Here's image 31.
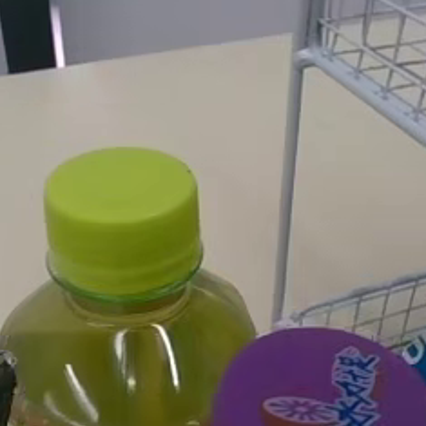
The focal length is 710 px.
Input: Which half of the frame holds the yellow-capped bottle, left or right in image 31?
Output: left
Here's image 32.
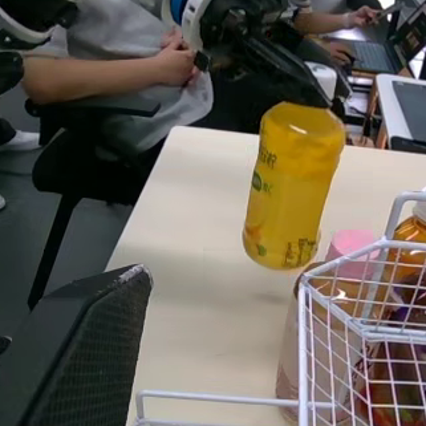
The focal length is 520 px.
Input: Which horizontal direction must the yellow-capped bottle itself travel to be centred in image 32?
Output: left
